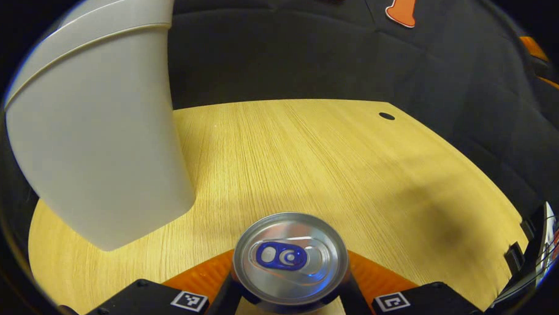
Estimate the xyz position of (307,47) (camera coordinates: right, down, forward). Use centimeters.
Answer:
(7.0, -33.3, 44.4)

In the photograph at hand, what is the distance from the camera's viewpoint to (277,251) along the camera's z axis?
3.94 inches

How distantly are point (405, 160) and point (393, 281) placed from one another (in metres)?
0.35

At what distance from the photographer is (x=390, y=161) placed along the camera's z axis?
0.34 meters

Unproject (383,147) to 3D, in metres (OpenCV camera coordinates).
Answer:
(0.222, -0.027, 0.380)

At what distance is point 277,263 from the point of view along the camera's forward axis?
0.312ft

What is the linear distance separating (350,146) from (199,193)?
0.29 metres

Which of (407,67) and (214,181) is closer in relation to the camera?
(214,181)

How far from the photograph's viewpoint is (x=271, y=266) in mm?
94

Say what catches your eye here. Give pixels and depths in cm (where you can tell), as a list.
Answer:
- white garbage bin [97,129]
- wooden table [324,153]: 34.7 cm
- silver pop can [290,258]: 9.7 cm

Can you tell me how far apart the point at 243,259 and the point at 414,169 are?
14.61 inches

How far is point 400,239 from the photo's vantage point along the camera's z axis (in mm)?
199

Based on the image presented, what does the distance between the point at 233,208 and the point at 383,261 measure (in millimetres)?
202

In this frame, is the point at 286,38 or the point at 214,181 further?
the point at 286,38

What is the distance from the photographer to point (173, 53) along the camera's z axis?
36.1 cm

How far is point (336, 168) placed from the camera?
31.5 cm

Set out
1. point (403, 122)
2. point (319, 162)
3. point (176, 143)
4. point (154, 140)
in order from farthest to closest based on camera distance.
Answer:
point (403, 122)
point (319, 162)
point (176, 143)
point (154, 140)

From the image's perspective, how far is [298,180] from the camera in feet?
0.94
